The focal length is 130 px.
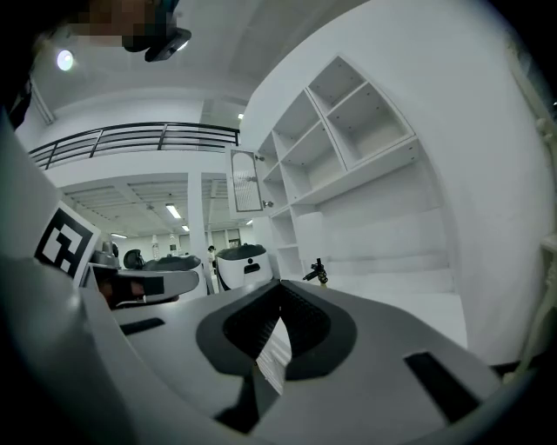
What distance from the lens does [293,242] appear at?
107.9 cm

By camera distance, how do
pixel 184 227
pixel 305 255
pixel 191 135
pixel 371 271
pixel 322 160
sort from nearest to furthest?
pixel 305 255, pixel 371 271, pixel 322 160, pixel 191 135, pixel 184 227

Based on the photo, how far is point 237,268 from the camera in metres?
1.164

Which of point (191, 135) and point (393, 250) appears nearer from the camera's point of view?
point (393, 250)

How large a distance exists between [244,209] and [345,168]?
0.704 m

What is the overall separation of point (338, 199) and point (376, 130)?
0.447m

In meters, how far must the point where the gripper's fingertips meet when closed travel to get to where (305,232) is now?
0.402

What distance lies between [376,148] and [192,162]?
2484 mm

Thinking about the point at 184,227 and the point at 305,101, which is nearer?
the point at 305,101

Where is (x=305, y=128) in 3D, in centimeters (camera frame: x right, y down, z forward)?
(20.2, -71.9, 90.0)

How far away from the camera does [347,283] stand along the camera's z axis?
746mm

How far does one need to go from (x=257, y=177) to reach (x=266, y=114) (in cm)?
113.5

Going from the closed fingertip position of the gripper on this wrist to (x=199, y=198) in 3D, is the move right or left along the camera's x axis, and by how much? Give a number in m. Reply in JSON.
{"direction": "left", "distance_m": 1.236}

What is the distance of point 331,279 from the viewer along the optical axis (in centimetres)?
85.4

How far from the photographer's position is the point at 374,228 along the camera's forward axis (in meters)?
0.613

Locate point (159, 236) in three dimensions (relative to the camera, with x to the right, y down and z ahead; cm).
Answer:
(-479.8, 68.5, 414.6)

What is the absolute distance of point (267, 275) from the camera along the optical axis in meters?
1.311

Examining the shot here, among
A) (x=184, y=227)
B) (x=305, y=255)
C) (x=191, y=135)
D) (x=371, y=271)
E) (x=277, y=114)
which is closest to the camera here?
(x=305, y=255)

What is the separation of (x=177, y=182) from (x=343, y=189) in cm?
317.4

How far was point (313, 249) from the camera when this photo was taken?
0.476 meters

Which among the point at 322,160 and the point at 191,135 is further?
the point at 191,135

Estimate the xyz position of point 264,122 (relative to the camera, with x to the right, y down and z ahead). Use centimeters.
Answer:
(-21.9, -132.7, 155.8)

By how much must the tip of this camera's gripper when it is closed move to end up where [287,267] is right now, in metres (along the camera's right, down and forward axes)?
(0.066, 0.321, 0.890)

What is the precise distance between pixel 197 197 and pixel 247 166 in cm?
127.9

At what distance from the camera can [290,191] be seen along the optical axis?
0.827 metres

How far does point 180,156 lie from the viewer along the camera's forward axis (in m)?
1.814

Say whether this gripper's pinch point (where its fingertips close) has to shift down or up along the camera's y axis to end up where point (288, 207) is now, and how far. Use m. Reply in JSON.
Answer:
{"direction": "up", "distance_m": 0.131}
